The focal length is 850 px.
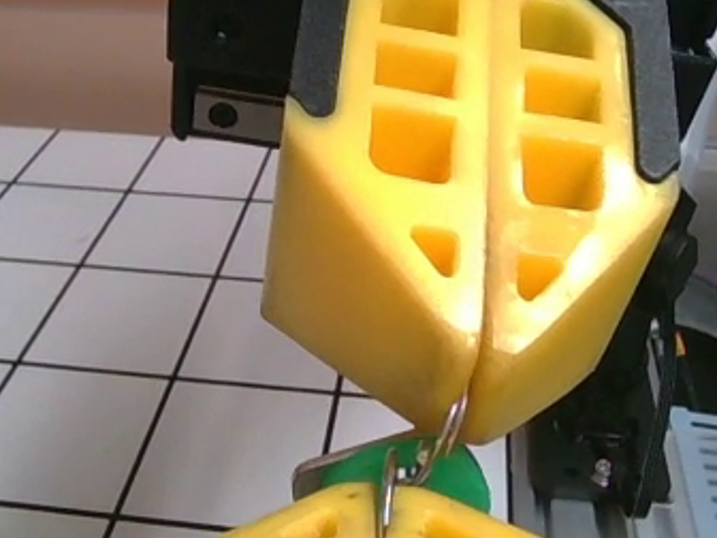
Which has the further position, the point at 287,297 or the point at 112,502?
the point at 112,502

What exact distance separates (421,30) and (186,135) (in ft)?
0.227

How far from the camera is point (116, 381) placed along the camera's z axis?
20.08 inches

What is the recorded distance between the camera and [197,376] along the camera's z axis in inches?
20.22

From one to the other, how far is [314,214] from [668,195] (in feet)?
0.144

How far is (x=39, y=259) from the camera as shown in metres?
0.608

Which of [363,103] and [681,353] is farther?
[681,353]

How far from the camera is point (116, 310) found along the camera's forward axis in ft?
1.845

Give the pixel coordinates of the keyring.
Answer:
[417, 475]

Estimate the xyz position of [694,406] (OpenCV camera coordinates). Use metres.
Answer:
(0.199, 0.081, 0.503)

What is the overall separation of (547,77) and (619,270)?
28mm

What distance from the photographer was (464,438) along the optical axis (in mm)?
98

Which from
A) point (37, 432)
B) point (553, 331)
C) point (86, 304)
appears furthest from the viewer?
point (86, 304)

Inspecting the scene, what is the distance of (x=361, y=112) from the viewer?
102 mm

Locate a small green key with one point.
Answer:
[474, 481]

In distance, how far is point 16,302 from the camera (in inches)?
22.36

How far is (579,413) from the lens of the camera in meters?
0.472

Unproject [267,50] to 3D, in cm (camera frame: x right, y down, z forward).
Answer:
(-1.7, -4.0, 15.3)

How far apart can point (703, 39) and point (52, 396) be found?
438 mm
